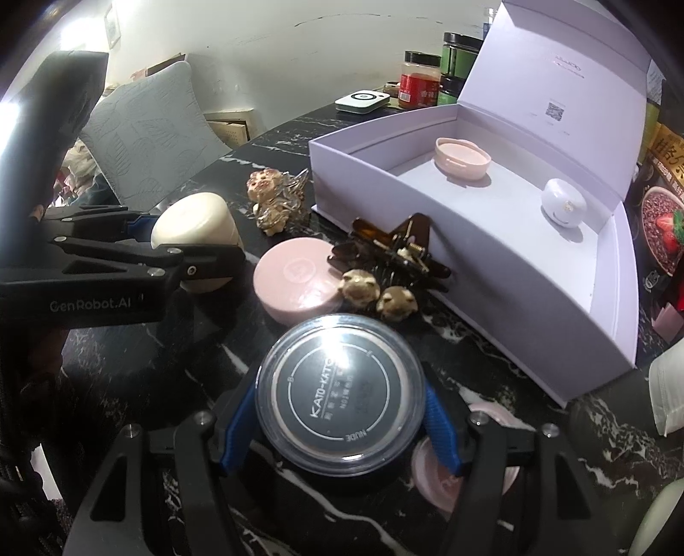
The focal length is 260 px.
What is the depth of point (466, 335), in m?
0.135
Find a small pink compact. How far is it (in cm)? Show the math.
Pixel: (295, 282)
Opposite edges: (256, 293), (332, 268)
Span in pixels = √((332 - 256)² + (293 - 268)²) = 80 px
Physical span ≈ 4.1 cm
Depth = focal length × physical span / span in pixels = 260 × 4.1 / 80 = 13.3 cm
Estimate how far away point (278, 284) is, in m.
0.132
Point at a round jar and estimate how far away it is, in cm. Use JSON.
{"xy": [419, 89], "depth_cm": 30.4}
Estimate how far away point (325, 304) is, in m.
0.126
